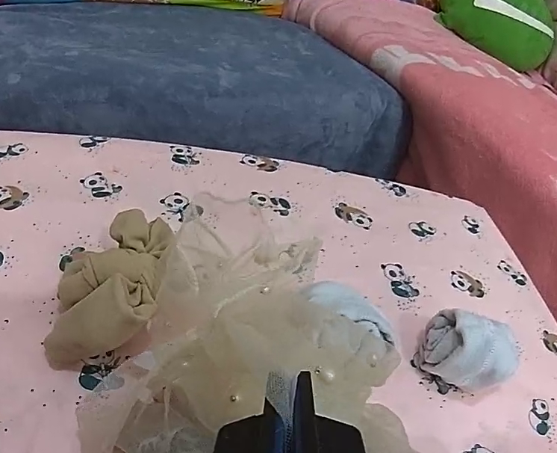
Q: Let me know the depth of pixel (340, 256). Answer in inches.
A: That's 14.0 in.
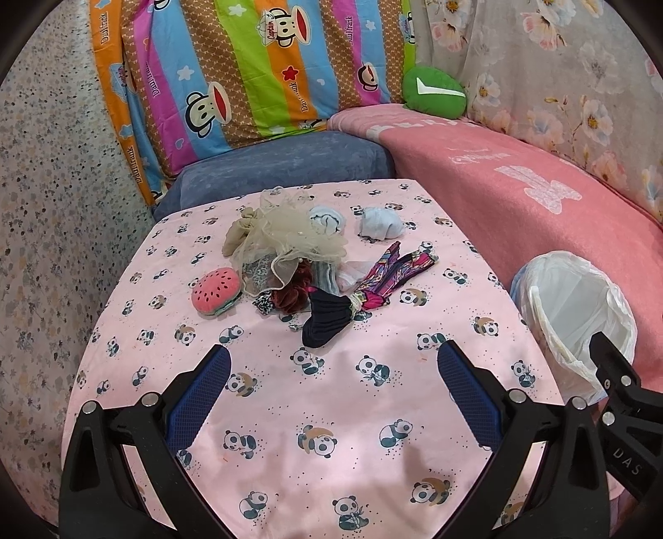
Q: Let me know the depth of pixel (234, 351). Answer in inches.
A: That's 10.8 in.
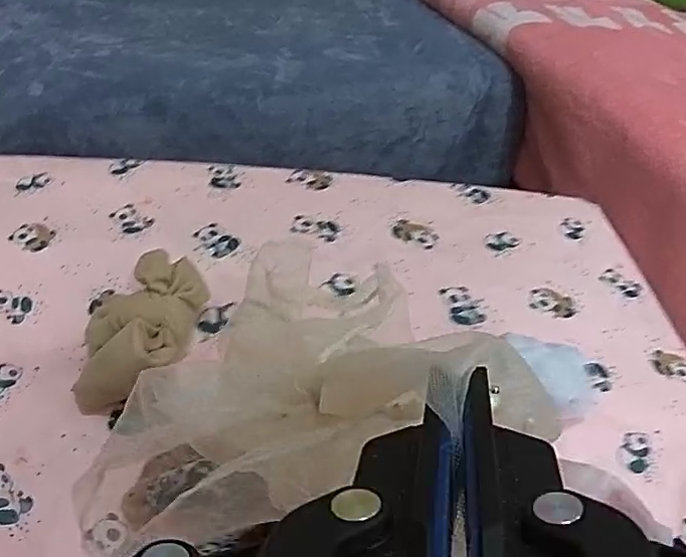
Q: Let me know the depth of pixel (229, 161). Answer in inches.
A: That's 25.4 in.
